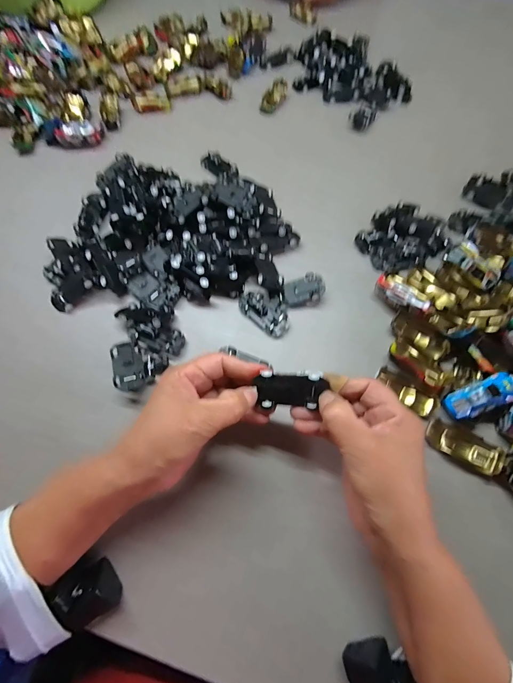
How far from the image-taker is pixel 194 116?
502 mm

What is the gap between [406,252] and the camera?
371 millimetres

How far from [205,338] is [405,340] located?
22.4cm

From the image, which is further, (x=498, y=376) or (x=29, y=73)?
(x=29, y=73)

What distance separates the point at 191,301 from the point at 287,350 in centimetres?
17.5

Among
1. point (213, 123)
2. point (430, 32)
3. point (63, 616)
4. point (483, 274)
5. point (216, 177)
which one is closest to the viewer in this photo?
point (63, 616)

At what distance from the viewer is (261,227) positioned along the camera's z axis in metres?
0.39

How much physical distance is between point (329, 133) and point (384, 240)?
0.752 ft

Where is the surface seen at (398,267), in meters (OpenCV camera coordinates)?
(0.172, -0.090, 0.372)

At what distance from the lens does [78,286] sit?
0.36 meters

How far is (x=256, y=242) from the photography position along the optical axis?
0.39m

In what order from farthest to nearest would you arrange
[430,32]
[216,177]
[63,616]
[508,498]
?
[430,32], [216,177], [508,498], [63,616]

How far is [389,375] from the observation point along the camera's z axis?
0.32 m

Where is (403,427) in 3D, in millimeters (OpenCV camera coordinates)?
(108, 63, 225)

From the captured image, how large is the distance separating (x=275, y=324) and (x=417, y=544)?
0.747 feet

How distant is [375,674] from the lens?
0.21m

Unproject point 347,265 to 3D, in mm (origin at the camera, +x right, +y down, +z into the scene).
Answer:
(139, -116, 467)

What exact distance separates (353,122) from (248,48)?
263 mm

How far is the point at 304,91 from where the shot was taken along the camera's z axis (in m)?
0.52

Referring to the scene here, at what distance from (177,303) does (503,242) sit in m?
0.41

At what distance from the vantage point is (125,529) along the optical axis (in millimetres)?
275

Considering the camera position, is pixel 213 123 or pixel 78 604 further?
pixel 213 123

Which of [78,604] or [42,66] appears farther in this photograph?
[42,66]
